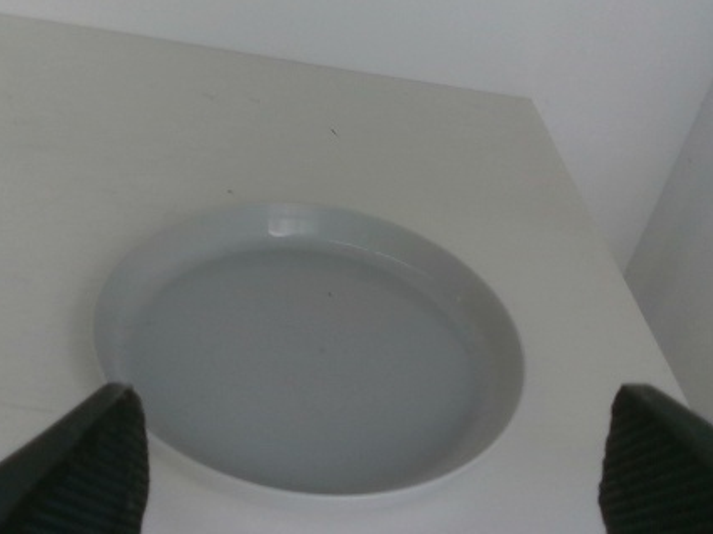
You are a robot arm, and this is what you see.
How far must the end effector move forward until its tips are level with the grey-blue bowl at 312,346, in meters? 0.202
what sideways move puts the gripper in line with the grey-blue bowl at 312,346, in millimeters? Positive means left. +20
